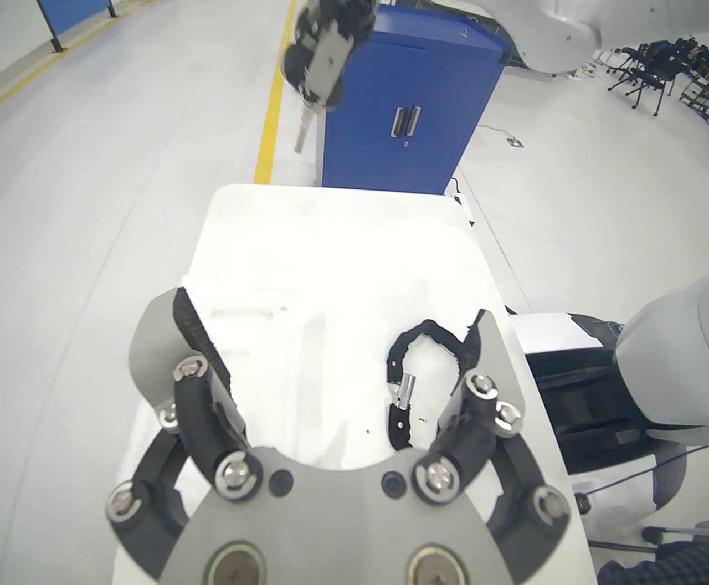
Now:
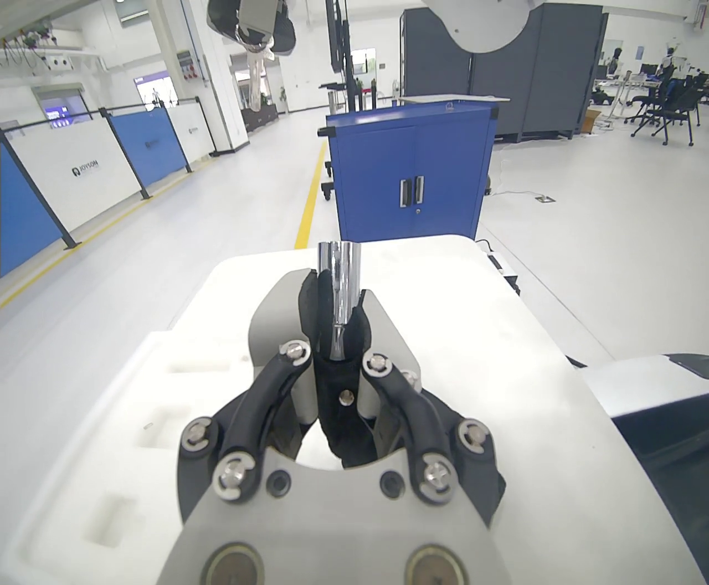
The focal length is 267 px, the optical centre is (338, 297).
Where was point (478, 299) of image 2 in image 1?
[461, 268]
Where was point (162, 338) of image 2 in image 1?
[195, 282]
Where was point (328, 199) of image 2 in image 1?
[296, 91]
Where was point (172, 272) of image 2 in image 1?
[111, 161]
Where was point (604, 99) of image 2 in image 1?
hidden
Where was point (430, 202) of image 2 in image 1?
[419, 137]
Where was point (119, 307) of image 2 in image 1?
[53, 202]
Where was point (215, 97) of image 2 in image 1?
out of view
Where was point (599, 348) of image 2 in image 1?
[520, 293]
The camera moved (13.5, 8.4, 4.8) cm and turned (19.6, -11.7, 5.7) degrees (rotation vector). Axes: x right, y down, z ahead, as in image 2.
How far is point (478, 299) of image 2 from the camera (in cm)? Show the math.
In image 1: (461, 268)
Lens distortion: small
Without the rotation = (461, 268) rotated by (-19.6, 11.7, -5.7) degrees = (539, 346)
Parallax in x = 539 - 478 = 61 px
Pixels from centre = 539 - 338 = 201 px
Depth = (focal length · move right - pixels from centre · move ahead) / parallax = (267 · 13.5 - 201 · 4.8) / 61 = (3604.5 - 964.8) / 61 = 2639.7 / 61 = 43.3 cm
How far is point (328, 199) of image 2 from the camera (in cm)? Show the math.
In image 1: (296, 91)
Lens distortion: too large to triangulate
Depth ≈ 271.5 cm
